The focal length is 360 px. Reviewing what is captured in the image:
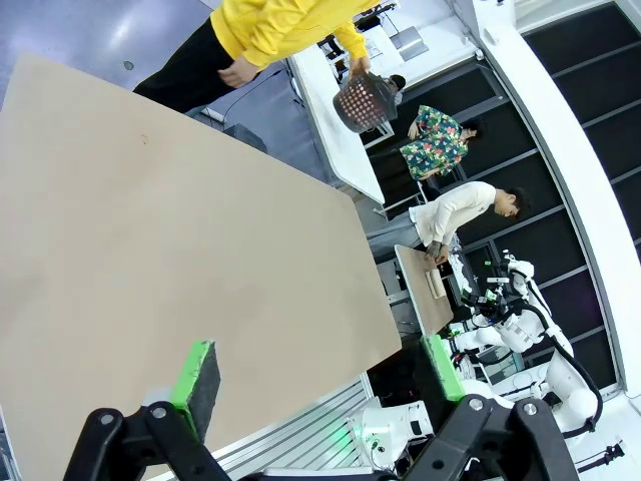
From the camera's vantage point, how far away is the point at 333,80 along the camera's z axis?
197.8 centimetres

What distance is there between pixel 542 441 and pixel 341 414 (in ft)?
3.300

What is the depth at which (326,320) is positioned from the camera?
836 mm

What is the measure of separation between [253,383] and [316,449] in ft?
1.366

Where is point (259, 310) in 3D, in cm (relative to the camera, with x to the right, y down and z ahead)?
(-10.8, 11.5, 64.3)

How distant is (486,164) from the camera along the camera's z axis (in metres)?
3.221

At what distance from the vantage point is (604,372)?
2.540 meters

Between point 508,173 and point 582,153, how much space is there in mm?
793

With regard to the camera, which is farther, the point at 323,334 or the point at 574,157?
the point at 574,157

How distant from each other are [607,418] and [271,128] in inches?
156.98

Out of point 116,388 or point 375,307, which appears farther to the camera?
point 375,307

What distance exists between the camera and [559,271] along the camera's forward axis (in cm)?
285.8

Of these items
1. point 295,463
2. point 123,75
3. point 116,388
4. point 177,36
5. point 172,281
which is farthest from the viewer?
point 177,36

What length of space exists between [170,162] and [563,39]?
404.2 cm

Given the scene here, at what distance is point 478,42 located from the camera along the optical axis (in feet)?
10.326

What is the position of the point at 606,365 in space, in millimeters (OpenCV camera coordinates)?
(2714, 1124, 2538)

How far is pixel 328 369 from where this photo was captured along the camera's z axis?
75.9cm

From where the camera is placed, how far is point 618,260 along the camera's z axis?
249.8cm

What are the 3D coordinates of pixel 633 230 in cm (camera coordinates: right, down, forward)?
(288.1, -14.1, 243.8)

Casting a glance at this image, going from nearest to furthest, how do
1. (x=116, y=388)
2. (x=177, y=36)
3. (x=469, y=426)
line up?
(x=469, y=426)
(x=116, y=388)
(x=177, y=36)

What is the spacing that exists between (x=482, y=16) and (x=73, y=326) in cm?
392.2

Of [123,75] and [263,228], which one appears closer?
[263,228]

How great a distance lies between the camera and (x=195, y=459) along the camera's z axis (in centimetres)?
7.5
